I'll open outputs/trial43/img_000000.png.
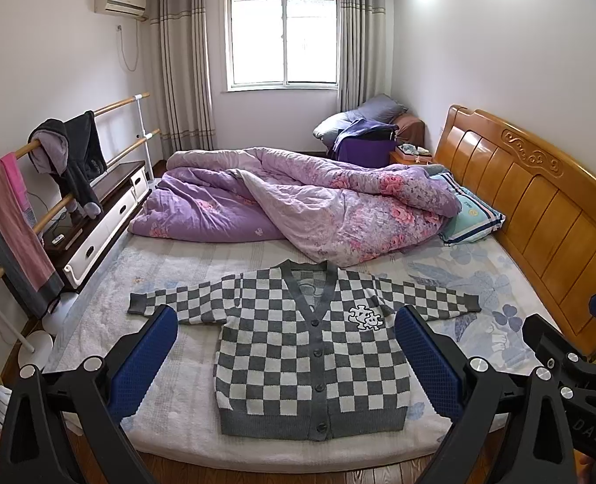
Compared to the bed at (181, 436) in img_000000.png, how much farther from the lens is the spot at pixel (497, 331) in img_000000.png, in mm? 276 millimeters
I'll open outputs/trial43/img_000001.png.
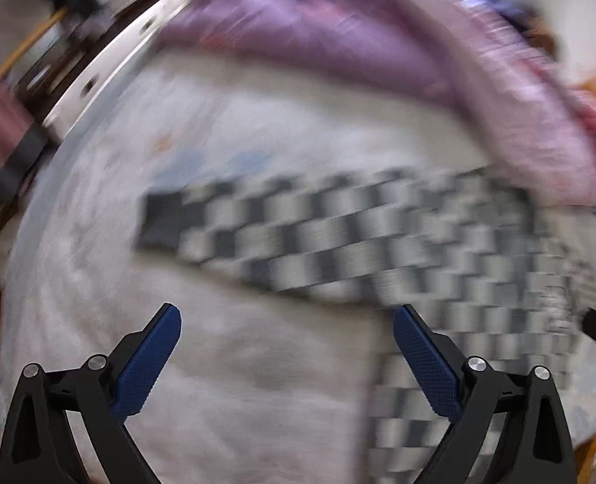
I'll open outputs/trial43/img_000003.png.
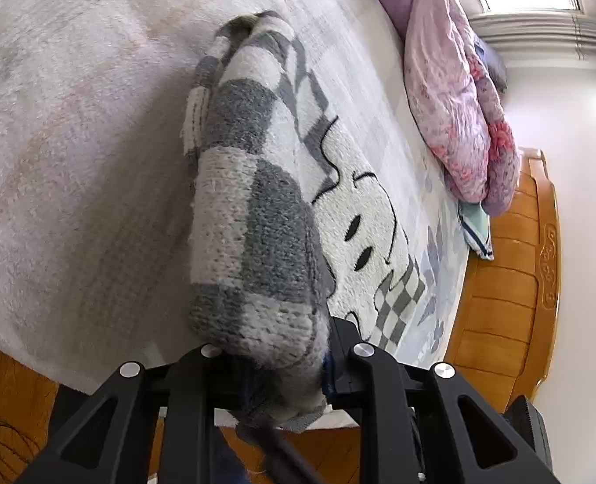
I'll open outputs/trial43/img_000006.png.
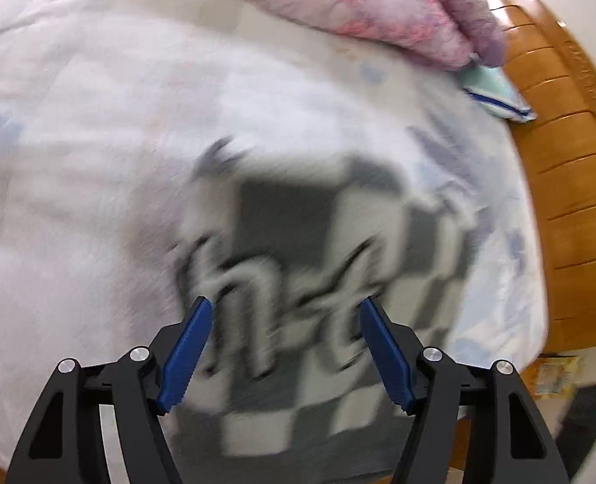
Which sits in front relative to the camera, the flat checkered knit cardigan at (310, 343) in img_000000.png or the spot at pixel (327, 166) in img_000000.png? the flat checkered knit cardigan at (310, 343) in img_000000.png
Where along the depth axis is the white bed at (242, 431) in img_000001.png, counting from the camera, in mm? 265 millimeters
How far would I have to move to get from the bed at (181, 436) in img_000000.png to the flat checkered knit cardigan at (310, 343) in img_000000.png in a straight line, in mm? 454 millimeters
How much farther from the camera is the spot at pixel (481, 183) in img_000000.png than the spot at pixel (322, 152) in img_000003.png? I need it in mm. 1147 millimeters
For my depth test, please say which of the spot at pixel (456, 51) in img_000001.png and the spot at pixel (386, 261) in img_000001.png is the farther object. the spot at pixel (456, 51) in img_000001.png
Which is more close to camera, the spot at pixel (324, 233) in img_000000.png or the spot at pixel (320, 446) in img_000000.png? the spot at pixel (320, 446) in img_000000.png
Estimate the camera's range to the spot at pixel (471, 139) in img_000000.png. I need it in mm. 1471 millimeters
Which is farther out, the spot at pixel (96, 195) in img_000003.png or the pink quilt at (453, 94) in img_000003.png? the pink quilt at (453, 94) in img_000003.png
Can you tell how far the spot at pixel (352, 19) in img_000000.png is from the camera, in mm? 2473 millimeters
